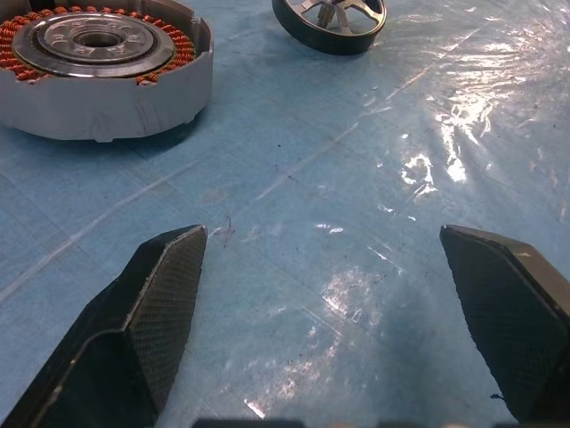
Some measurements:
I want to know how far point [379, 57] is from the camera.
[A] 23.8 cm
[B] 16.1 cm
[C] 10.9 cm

A

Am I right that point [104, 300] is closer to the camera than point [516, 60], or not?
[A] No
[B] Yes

B

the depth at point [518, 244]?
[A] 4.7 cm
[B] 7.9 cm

B

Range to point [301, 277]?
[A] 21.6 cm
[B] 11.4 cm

B

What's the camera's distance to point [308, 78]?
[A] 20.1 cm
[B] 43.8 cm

A

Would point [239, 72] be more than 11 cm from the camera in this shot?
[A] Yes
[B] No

A

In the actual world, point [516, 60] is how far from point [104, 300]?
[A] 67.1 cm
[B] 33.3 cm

B

